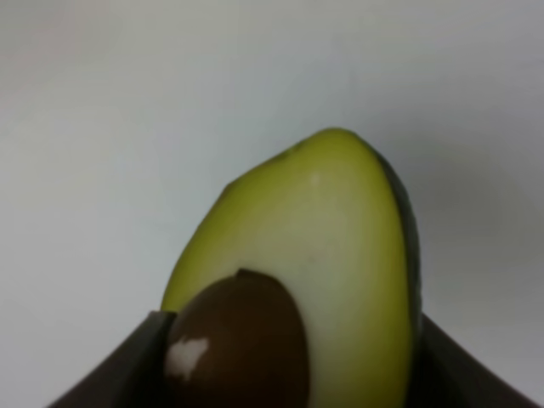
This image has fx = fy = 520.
nearer to lens (point (372, 131) / point (54, 366)): point (372, 131)
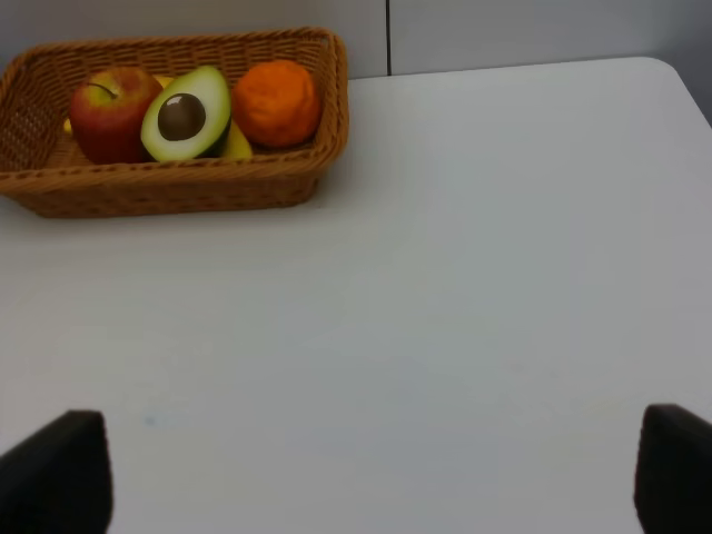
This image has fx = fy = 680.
nearer to lens (point (607, 417) / point (526, 237)): point (607, 417)
